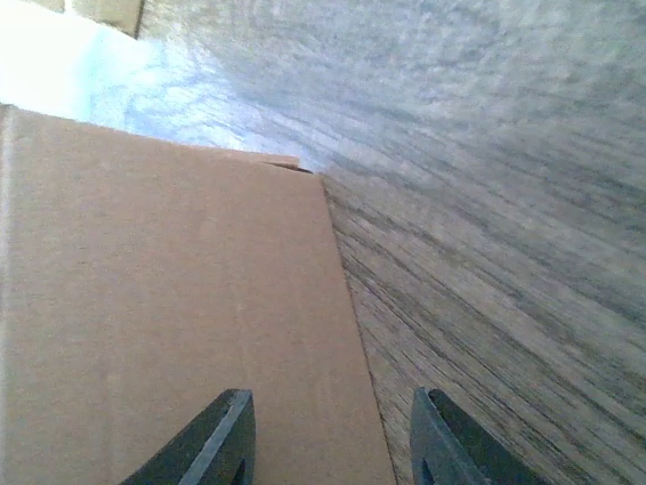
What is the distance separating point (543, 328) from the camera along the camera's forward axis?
91 millimetres

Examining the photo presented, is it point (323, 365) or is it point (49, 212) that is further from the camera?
point (323, 365)

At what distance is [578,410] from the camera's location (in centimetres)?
8.4

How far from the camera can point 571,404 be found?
0.279ft

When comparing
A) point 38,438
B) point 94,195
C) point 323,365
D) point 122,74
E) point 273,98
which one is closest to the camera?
point 38,438

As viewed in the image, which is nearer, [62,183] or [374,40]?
[62,183]

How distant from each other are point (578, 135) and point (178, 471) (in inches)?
3.62

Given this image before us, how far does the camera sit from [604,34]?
0.085m

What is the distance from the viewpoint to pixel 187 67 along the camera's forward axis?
0.274 metres

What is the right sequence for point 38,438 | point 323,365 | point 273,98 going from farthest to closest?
point 273,98, point 323,365, point 38,438

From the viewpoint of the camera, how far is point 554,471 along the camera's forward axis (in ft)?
0.285

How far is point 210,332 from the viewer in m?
0.102

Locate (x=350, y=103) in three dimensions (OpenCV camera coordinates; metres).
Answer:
(0.009, -0.045, 0.145)

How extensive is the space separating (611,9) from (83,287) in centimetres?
11.4

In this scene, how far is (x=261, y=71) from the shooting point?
0.196m

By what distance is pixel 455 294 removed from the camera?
10.8 cm

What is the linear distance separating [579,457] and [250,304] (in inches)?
3.07

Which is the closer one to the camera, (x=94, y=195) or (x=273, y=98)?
(x=94, y=195)

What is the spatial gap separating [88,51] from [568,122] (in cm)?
65.3

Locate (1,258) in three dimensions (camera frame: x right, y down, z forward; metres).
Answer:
(-0.058, 0.003, 0.079)

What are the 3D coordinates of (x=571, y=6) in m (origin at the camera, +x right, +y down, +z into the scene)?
(0.050, -0.048, 0.090)
